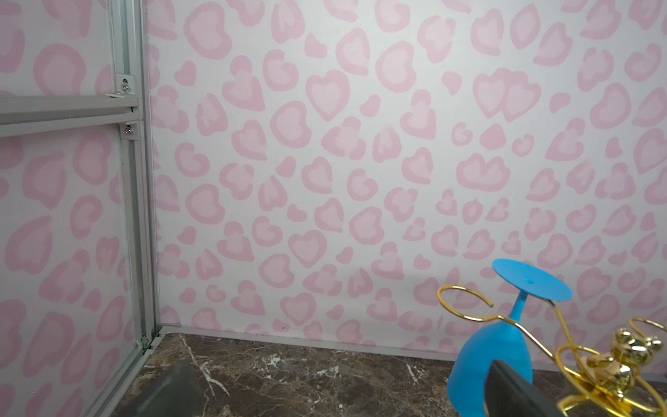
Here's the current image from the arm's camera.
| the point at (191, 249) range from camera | 22.2 inches. |
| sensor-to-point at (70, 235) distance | 15.8 inches. |
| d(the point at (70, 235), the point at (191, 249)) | 7.4 inches. |
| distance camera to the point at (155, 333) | 23.5 inches. |
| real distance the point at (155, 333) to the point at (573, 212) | 33.8 inches. |
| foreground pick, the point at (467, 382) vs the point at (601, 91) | The point at (467, 382). |
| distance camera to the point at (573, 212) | 22.4 inches. |
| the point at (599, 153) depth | 21.1 inches. |
